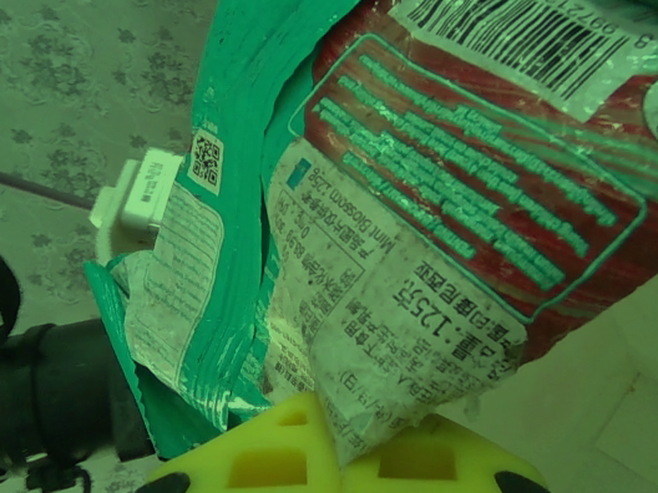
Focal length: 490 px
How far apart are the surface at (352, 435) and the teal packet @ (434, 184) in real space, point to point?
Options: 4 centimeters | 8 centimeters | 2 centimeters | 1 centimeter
4 centimeters
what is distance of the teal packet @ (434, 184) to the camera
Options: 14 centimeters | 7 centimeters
7 centimeters
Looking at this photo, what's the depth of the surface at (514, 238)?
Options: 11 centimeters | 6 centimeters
6 centimeters
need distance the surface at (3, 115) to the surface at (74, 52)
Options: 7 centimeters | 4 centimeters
7 centimeters
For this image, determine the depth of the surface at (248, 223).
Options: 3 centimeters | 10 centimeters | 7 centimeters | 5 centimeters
10 centimeters
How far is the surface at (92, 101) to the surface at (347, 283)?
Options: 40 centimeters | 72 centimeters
40 centimeters
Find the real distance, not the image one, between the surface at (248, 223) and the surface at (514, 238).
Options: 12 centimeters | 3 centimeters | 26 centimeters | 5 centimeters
5 centimeters
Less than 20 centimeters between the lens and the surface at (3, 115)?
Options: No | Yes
No
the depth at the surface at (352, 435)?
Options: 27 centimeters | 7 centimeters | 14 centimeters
7 centimeters
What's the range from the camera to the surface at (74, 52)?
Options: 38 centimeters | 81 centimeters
38 centimeters
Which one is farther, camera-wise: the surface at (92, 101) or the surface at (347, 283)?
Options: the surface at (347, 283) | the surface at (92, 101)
the surface at (92, 101)
